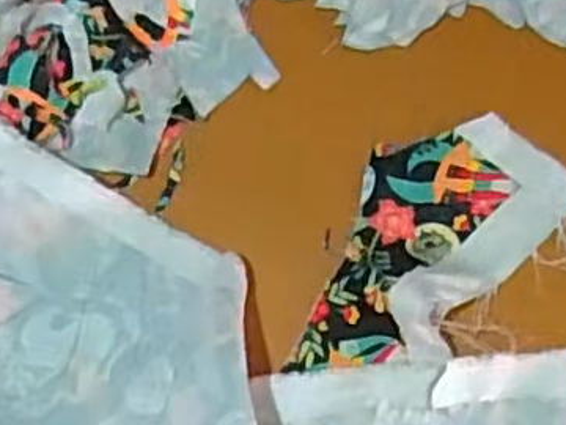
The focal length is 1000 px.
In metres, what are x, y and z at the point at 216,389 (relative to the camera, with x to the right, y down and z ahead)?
(-0.029, 0.079, 0.460)

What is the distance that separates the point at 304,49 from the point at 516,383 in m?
0.22

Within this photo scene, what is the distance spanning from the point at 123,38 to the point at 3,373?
0.19m

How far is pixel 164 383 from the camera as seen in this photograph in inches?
18.74

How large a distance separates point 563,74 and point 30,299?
30.4 cm

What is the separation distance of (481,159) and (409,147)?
0.04m

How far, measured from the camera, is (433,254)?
507 mm

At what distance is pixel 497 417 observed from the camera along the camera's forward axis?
472 mm

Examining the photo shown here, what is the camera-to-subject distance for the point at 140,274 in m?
0.52

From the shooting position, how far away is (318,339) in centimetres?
49.9

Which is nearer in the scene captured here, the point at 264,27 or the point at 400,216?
the point at 400,216

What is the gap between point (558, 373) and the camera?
0.47 metres

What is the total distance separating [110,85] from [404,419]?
0.24 meters

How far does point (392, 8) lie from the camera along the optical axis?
555mm

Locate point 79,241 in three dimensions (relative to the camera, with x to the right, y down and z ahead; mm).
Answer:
(-103, 14, 527)

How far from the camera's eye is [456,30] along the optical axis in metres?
0.55

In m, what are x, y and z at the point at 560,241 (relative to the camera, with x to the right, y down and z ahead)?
(0.141, 0.015, 0.497)

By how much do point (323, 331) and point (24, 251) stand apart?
0.520 feet

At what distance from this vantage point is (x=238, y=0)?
0.57 metres
